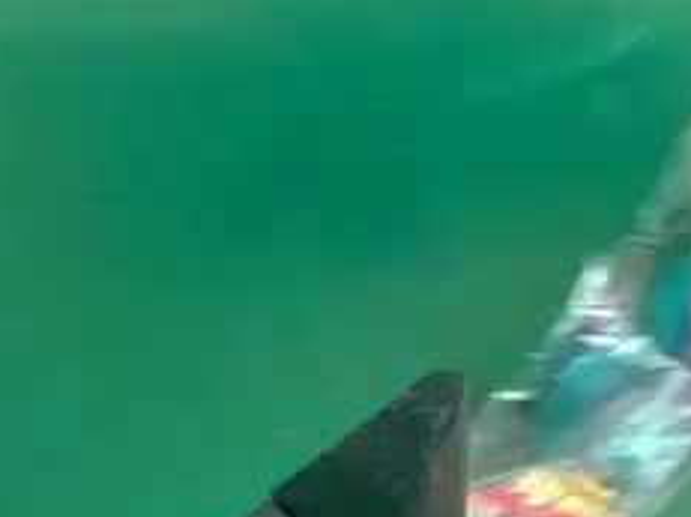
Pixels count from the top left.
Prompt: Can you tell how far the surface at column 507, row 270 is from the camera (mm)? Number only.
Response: 139

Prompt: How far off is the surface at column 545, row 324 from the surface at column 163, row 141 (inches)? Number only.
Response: 2.3

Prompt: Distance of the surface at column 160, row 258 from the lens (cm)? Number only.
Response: 14.2

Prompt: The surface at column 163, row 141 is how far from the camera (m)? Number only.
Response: 0.135

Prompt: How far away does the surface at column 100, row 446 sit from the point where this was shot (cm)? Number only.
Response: 15.4

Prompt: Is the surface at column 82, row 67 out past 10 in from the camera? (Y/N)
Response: N.

